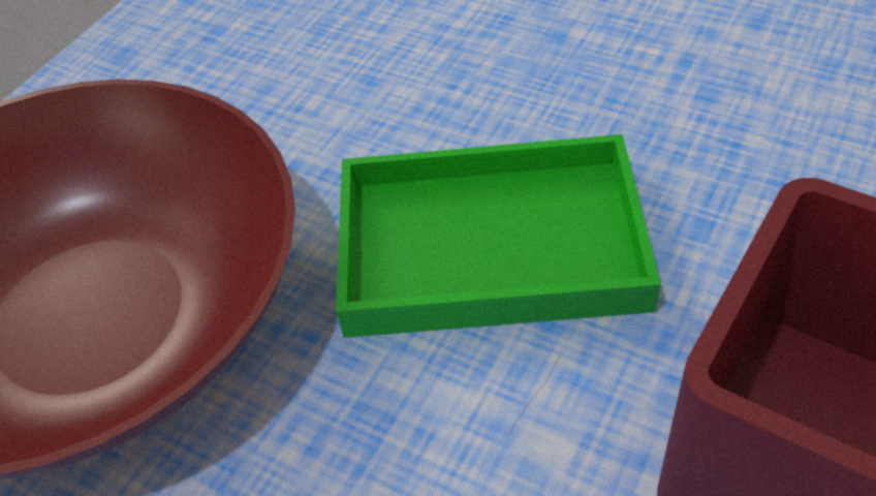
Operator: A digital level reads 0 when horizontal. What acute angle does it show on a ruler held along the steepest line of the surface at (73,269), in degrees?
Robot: 0°
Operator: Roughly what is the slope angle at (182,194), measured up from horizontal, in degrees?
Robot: 38°
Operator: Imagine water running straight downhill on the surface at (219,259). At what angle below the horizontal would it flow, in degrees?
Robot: 30°
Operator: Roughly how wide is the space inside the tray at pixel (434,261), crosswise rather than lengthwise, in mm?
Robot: 68 mm
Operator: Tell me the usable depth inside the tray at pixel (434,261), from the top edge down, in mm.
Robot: 13 mm
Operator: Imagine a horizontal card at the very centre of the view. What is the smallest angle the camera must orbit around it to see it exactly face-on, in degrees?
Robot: 40°
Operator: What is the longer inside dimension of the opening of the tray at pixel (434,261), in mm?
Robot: 104 mm
